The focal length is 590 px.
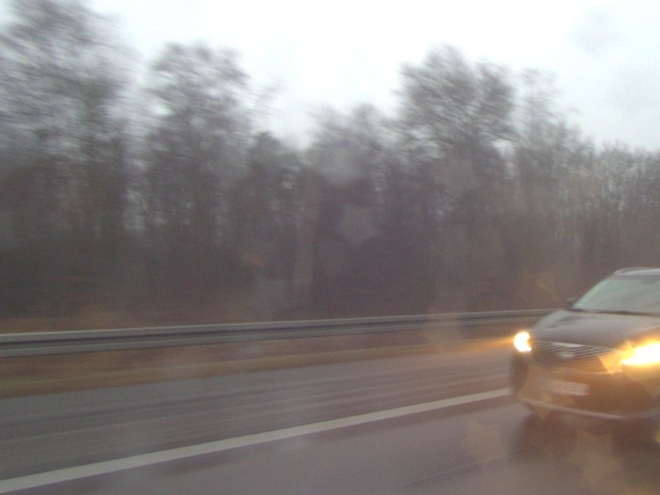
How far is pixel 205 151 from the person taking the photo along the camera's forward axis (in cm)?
5394

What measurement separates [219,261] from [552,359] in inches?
2000

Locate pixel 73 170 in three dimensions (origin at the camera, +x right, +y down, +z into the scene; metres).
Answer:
(-20.23, -5.85, 48.93)

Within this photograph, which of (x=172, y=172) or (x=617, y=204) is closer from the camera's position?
(x=617, y=204)

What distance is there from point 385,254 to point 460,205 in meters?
30.9

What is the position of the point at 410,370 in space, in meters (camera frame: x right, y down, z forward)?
(1.33, 1.94, 9.52)

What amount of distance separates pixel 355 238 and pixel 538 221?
3099cm

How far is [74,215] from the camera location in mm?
45352

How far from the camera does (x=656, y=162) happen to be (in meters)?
46.7

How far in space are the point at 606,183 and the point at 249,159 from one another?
4694cm

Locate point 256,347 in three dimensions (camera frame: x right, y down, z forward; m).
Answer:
(-2.64, 3.50, 21.59)

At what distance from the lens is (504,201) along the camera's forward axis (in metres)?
48.6

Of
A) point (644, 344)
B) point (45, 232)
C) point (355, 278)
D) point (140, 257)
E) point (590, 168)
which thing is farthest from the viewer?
point (590, 168)

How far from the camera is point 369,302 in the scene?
65.0ft

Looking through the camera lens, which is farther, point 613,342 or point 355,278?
point 355,278

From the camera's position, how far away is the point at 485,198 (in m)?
52.9

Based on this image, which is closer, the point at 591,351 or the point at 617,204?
the point at 591,351

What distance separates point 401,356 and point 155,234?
48.7 meters

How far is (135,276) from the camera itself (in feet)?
174

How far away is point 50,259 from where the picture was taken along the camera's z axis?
44.5m

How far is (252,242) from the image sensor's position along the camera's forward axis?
4811cm

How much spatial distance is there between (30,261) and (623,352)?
47835 mm

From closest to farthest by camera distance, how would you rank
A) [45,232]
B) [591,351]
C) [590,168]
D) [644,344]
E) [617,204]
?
[644,344], [591,351], [617,204], [45,232], [590,168]
